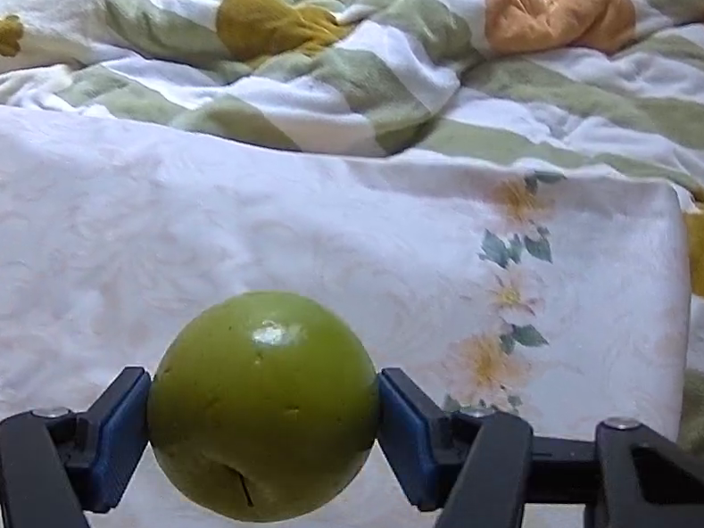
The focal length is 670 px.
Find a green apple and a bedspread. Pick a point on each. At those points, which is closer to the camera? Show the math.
Green apple: at (264, 417), depth ≈ 11.5 cm
Bedspread: at (250, 246), depth ≈ 32.7 cm
Depths: 11.5 < 32.7
Closer to the camera: green apple
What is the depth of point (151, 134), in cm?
40.4
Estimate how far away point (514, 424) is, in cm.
9.2
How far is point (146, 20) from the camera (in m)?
0.78
